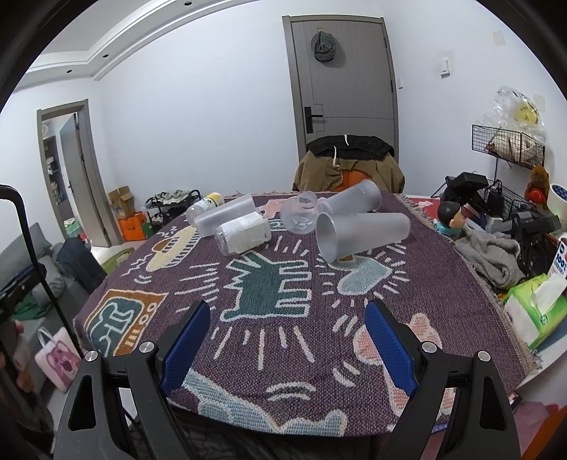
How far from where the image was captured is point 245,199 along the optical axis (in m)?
0.501

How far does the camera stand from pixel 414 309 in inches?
10.09

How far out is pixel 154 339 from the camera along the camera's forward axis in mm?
257

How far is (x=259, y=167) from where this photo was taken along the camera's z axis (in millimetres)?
1920

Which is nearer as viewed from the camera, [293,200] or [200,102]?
[293,200]

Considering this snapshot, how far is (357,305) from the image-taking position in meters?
0.288

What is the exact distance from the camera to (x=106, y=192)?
2.075 meters

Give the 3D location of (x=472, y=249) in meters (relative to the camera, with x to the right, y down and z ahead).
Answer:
(0.371, 0.013, 0.319)

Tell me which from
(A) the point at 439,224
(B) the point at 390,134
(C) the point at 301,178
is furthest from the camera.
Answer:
(B) the point at 390,134

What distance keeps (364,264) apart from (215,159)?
194.4 cm

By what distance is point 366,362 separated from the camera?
0.691 ft

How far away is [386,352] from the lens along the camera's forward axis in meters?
0.083

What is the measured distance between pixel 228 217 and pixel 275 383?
0.391 m

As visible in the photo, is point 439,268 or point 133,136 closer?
point 439,268

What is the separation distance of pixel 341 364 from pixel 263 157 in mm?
1907

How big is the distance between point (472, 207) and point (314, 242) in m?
0.474

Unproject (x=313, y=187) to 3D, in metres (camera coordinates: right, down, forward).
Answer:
(0.151, -0.321, 1.208)

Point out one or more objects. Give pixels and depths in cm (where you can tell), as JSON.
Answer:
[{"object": "grey door", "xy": [342, 81], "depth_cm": 141.4}, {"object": "frosted cup", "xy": [363, 235], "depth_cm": 36.2}, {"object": "worktop", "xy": [443, 283], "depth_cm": 28.4}, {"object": "small clear cup", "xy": [299, 216]}]
